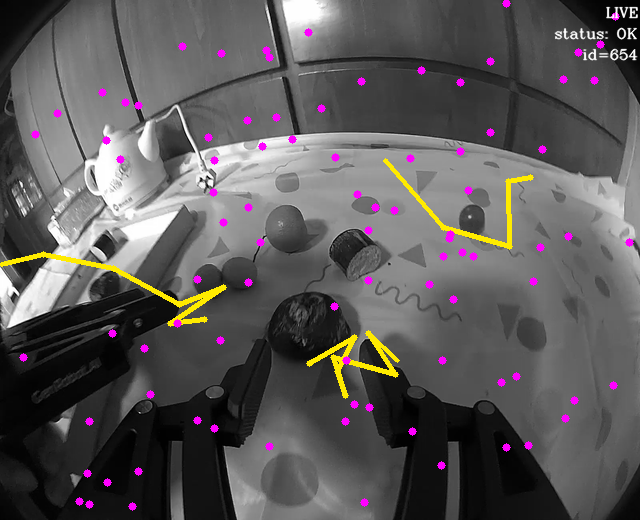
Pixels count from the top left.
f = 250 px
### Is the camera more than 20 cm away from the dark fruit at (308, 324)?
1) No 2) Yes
1)

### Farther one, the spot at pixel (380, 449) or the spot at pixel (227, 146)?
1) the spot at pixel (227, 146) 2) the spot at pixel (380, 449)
1)

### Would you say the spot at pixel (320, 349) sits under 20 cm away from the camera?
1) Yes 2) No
1)

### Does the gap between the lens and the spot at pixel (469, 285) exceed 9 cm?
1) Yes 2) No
1)

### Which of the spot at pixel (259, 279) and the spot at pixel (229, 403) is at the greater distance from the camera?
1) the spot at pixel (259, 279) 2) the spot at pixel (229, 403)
1)

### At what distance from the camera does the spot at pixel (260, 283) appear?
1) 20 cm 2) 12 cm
1)

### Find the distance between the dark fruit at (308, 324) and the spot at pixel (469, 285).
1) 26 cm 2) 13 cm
2)

